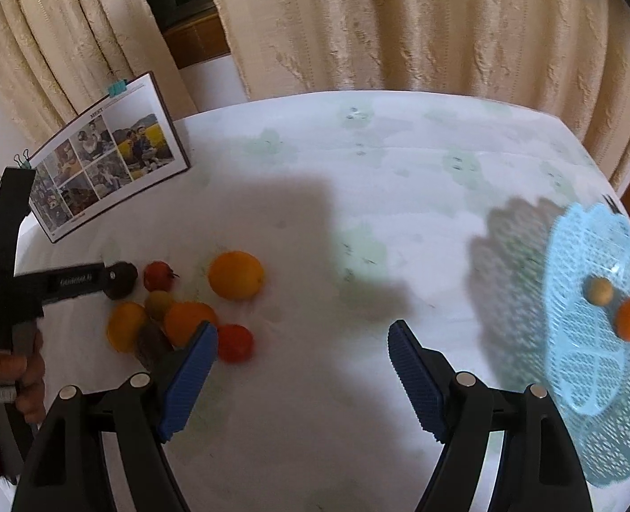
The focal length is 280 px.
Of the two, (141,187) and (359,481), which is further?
(141,187)

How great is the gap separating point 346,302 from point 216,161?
0.783ft

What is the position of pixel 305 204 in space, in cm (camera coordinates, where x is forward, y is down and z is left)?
(24.6, -4.7, 0.8)

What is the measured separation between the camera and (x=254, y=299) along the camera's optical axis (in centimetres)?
20.2

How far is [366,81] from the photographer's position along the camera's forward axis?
0.543m

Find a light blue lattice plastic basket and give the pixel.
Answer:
(590, 363)

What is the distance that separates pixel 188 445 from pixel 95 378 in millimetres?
122

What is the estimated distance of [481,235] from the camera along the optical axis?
0.201 m

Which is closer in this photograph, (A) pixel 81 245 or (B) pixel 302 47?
(A) pixel 81 245

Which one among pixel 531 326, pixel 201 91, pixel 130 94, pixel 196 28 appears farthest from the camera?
pixel 201 91

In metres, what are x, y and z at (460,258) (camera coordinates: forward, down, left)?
(0.194, 0.002, -0.115)

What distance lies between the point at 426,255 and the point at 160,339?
0.674ft

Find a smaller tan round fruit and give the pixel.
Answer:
(601, 290)

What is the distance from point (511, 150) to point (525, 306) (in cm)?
20.2

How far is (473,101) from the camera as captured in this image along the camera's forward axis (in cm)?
30.4

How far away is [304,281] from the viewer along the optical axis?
0.672ft

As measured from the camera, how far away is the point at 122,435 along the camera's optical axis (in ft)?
0.146

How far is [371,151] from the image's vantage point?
0.274m

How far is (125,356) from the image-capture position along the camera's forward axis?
7.33 inches
